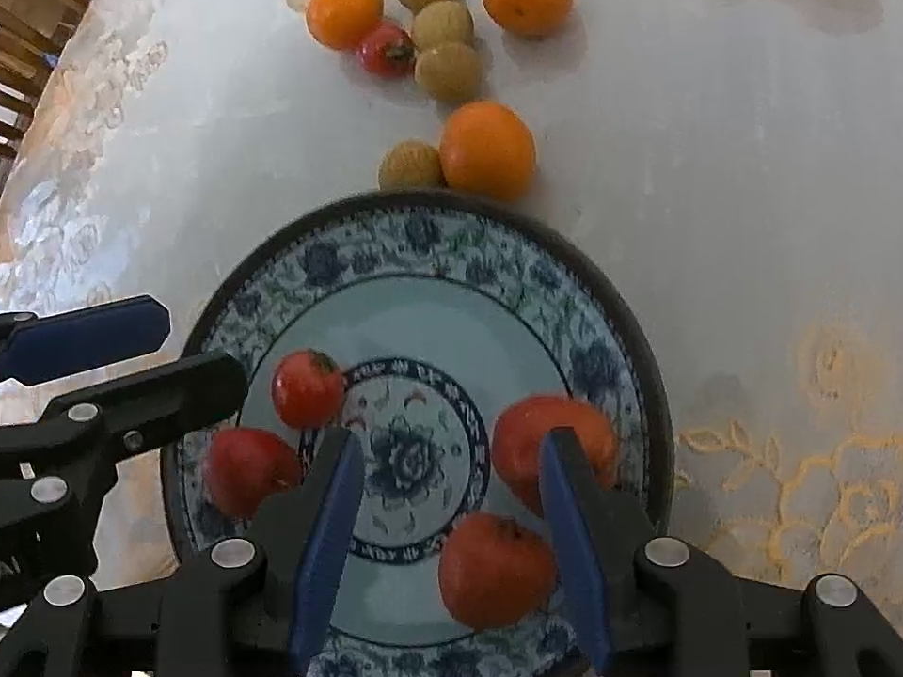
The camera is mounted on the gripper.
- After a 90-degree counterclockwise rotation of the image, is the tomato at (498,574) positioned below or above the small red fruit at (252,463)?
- above
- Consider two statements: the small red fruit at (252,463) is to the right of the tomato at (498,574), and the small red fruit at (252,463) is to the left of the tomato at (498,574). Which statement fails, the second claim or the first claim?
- the first claim
